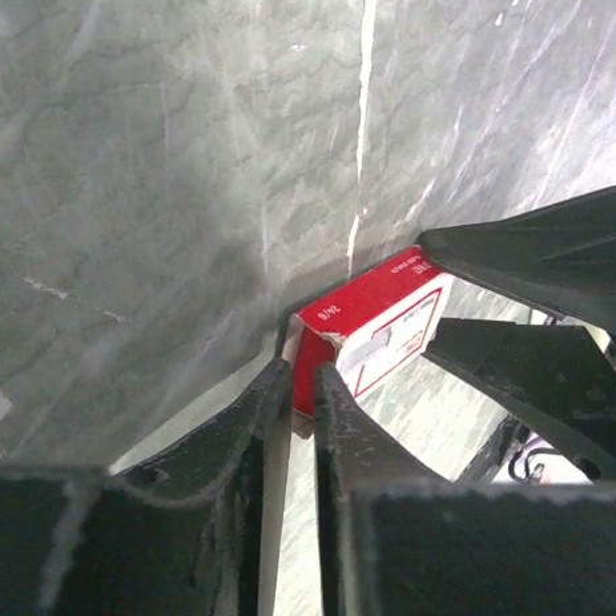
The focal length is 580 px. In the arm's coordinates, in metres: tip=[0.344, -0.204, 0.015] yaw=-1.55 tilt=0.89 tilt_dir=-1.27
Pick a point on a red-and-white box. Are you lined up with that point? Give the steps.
Red-and-white box: at (362, 329)
Where the gripper would land, going straight down: (264, 344)
Error right in the image ≈ 0.021 m
Error up in the image ≈ 0.002 m
Image right, in the arm's axes = (cos(yaw), sin(yaw)) = (cos(-1.55), sin(-1.55)) = (0.021, -1.000)
Image up, in the arm's axes = (-sin(yaw), cos(yaw)) = (1.000, 0.021)
Move = error right × image right + error up × image up = 0.021 × (0.021, -1.000) + 0.002 × (1.000, 0.021) = (0.002, -0.021) m
Goal = tip + move = (0.344, -0.204) + (0.002, -0.021) = (0.346, -0.225) m
Distance to move = √(0.002² + (-0.021)²) = 0.021 m
Lined up (within 0.02 m)? 0.021 ≥ 0.02, so no
